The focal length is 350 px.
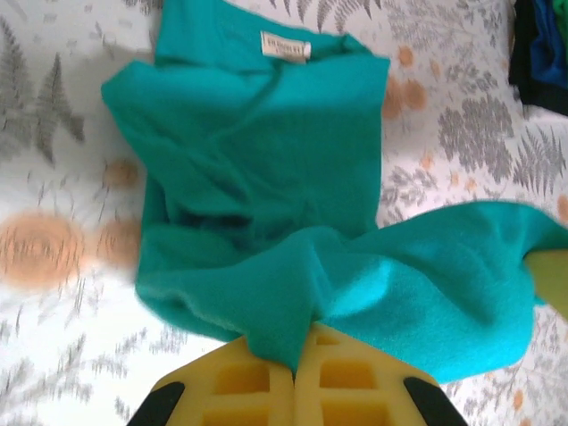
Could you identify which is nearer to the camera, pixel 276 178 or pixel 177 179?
pixel 177 179

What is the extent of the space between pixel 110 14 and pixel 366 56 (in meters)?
0.185

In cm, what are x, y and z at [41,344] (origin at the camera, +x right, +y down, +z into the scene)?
(-12.4, 6.7, 17.7)

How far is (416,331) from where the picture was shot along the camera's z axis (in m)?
0.127

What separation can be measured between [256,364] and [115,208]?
0.527 feet

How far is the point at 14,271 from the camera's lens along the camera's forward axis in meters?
0.174

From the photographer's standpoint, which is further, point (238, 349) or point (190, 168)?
point (190, 168)

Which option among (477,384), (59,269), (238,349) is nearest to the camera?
(238,349)

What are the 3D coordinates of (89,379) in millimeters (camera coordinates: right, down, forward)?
(-105, 89, 186)

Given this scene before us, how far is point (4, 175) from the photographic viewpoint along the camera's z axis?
6.89 inches

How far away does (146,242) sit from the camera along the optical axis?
0.638 ft

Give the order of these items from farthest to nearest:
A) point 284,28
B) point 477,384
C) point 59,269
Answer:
point 477,384 > point 284,28 > point 59,269

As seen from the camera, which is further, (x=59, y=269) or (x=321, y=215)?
(x=321, y=215)

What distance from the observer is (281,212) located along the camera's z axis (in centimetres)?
23.8

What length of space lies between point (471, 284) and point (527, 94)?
1.341ft

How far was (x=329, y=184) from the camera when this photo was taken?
0.869 ft

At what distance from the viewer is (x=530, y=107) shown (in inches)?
17.50

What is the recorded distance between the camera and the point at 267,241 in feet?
0.756

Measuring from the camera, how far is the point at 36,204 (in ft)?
0.592

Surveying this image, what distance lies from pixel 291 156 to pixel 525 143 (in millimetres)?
373

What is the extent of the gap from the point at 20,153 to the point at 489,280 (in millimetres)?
234

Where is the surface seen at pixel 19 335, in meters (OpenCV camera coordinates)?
(-0.132, 0.061, 0.173)

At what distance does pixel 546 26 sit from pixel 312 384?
0.529 meters
